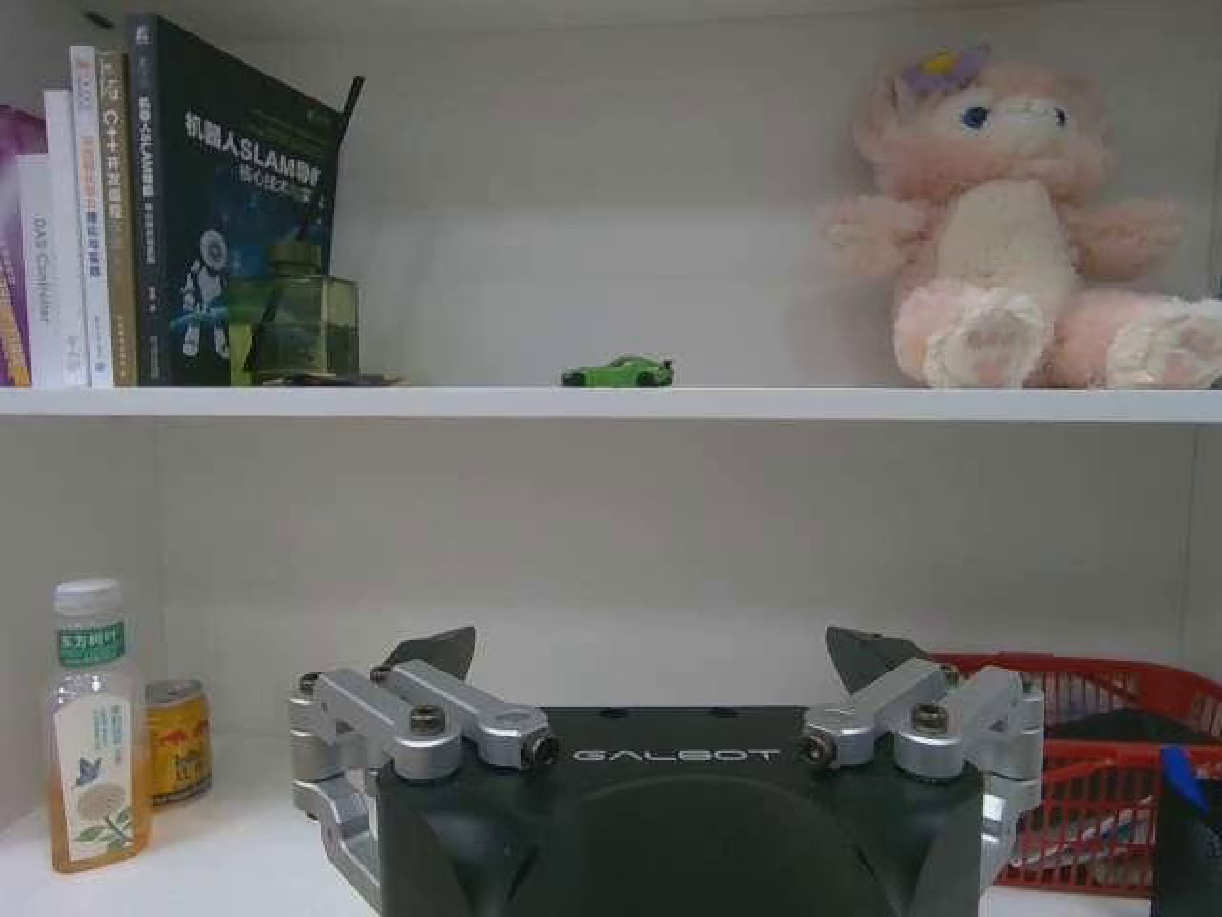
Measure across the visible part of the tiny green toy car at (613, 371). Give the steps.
Physical size ~ 7.8 cm
Endpoints: (566, 371), (673, 371)
Apparent size = 673 - 566 = 107 px
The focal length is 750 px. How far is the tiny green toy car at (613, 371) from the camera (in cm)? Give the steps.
Depth = focal length * physical size / apparent size = 750 * 7.8 / 107 = 54.7 cm
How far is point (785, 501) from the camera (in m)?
0.680
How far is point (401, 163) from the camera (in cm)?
69.1
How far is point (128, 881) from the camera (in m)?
0.529
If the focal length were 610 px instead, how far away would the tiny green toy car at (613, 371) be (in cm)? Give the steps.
Depth = focal length * physical size / apparent size = 610 * 7.8 / 107 = 44.5 cm
